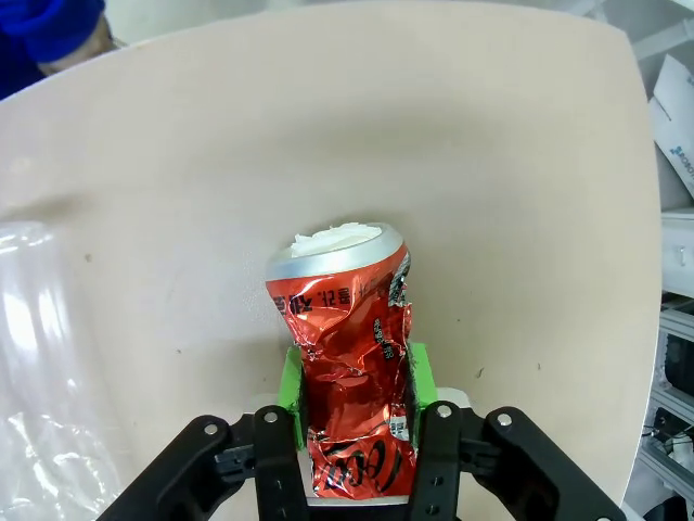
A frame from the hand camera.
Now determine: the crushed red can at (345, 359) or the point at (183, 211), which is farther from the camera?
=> point at (183, 211)
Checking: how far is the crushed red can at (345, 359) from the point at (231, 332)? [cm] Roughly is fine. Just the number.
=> 7
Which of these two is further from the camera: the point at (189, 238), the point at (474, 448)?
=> point at (189, 238)
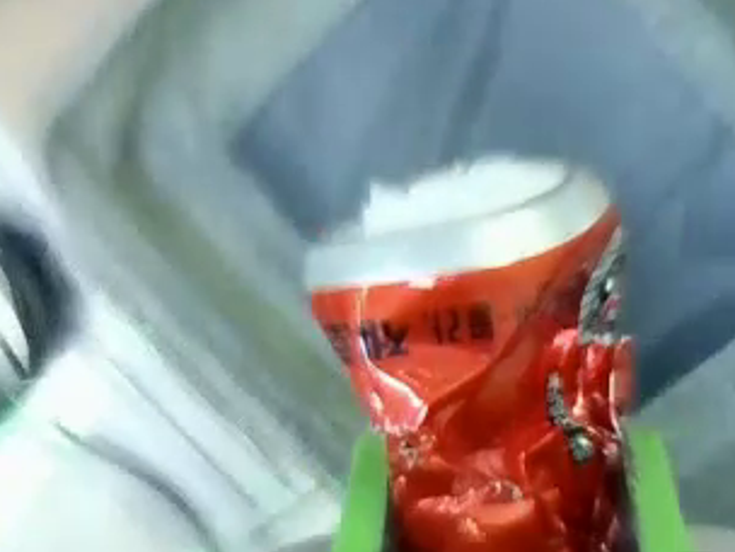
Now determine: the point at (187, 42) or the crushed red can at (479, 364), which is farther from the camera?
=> point at (187, 42)
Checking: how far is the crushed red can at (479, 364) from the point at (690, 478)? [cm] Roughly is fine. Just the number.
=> 24
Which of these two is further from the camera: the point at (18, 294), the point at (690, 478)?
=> point at (18, 294)
